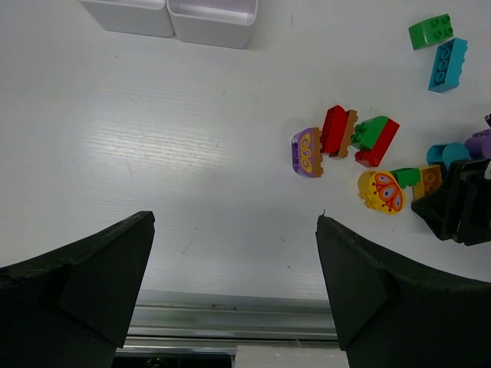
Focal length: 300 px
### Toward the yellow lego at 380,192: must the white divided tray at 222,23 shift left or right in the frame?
right

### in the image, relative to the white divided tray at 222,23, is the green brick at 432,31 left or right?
right

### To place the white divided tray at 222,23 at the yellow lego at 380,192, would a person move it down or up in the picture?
down

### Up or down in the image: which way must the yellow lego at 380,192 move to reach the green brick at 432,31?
up

